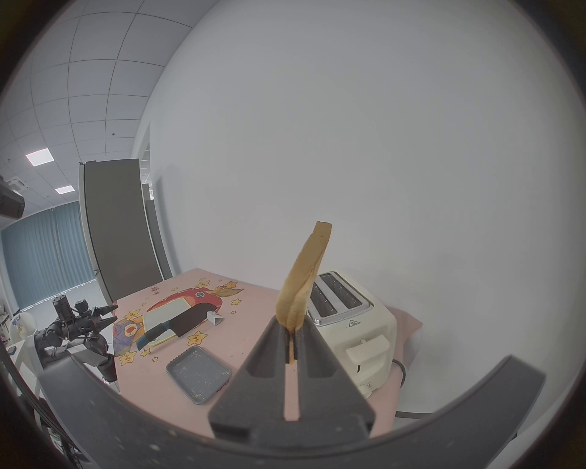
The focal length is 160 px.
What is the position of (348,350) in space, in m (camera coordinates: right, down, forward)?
(0.062, 0.132, 0.147)

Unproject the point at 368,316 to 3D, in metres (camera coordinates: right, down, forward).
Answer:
(0.101, 0.112, 0.188)

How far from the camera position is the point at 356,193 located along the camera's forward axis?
37.5cm

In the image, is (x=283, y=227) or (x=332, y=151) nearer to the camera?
(x=332, y=151)

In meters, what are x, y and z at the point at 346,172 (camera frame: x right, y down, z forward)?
(0.135, -0.154, 0.377)

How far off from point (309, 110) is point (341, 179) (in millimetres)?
224

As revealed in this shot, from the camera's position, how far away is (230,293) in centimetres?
61.9

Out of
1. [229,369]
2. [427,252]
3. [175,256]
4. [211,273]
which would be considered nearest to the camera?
[229,369]

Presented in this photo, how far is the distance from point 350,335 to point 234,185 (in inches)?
24.50

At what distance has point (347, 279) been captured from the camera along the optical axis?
11.85 inches

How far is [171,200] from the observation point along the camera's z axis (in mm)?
1030

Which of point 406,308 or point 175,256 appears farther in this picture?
point 175,256

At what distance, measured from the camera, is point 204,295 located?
62.1cm

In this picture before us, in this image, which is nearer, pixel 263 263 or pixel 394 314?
pixel 394 314

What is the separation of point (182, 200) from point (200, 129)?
0.473 meters

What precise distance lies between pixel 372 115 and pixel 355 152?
0.105 metres

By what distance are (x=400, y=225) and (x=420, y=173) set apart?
12.6 centimetres

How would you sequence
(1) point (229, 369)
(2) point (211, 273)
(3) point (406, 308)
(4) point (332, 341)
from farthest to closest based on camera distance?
(2) point (211, 273), (3) point (406, 308), (1) point (229, 369), (4) point (332, 341)

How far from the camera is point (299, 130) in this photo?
0.412m

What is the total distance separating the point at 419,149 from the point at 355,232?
25.3 cm

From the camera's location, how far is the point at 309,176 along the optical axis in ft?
1.423

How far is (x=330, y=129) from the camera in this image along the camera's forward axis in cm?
36.7

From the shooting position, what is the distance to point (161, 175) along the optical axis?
1.103 metres
